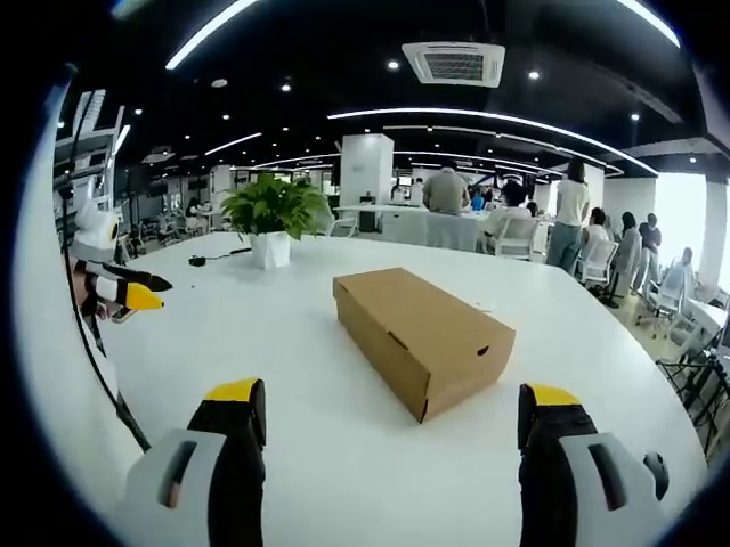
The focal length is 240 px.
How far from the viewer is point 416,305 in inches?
13.86

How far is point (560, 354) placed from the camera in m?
0.360

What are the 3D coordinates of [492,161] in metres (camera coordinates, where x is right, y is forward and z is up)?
(2.900, 5.355, 3.108)

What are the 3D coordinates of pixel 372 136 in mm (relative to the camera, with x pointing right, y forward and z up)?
(-236, 4859, 3290)

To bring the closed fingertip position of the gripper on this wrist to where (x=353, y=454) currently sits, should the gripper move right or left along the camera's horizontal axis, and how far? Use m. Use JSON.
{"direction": "left", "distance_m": 0.044}

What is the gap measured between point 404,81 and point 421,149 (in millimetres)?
3001

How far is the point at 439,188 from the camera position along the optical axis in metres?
2.622

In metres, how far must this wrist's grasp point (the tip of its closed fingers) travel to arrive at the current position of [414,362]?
0.120

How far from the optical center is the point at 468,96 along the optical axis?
284.6cm

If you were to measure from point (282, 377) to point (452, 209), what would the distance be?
2726 mm

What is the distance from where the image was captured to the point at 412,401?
259 millimetres

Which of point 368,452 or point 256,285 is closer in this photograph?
point 368,452

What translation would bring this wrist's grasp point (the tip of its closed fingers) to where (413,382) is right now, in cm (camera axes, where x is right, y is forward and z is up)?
(2.3, 12.1, -6.0)

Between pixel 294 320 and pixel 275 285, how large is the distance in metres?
0.218

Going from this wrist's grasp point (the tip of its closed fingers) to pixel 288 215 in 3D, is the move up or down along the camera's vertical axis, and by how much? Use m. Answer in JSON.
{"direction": "up", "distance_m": 0.255}

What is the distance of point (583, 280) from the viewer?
2117mm

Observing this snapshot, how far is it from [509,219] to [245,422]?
2491mm

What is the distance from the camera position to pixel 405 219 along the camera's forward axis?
3.202 meters

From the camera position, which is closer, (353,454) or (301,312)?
(353,454)

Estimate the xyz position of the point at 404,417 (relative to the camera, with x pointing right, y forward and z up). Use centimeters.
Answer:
(2.7, 26.4, -17.4)

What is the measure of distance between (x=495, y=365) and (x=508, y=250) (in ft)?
7.797

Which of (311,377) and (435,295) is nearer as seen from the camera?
(311,377)

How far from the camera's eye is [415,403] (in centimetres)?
25.2

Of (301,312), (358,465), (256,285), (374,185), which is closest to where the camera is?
(358,465)

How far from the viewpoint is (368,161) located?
506.0 centimetres

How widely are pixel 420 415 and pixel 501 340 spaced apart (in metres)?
0.137

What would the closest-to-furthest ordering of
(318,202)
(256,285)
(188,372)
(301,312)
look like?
1. (188,372)
2. (301,312)
3. (256,285)
4. (318,202)
